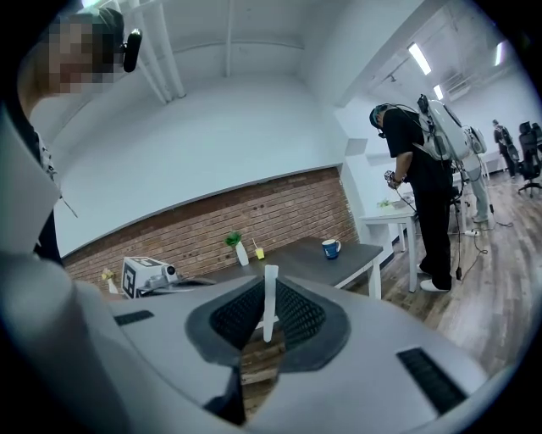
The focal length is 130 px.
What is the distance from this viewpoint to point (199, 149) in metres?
1.04

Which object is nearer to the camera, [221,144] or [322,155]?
[221,144]

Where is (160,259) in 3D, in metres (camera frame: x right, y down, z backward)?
(-1.089, 0.460, -0.996)

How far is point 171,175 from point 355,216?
2.06 metres

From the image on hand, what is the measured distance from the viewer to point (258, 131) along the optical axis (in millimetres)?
1178

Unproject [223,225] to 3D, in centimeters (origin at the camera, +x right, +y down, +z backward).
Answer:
(-44.5, 11.0, -116.3)

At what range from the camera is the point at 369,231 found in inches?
47.97

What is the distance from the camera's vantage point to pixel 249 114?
1179 millimetres

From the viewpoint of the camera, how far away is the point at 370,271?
54.3 cm

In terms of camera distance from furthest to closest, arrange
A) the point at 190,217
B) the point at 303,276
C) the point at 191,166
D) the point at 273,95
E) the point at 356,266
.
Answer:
the point at 273,95, the point at 190,217, the point at 191,166, the point at 303,276, the point at 356,266

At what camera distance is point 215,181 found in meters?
1.05

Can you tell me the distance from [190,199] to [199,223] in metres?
0.24

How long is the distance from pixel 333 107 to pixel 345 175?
862 millimetres

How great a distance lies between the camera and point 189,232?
1.09m

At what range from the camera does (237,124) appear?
114.1 centimetres

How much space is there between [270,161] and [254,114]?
0.61 metres

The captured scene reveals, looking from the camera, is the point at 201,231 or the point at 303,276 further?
the point at 201,231
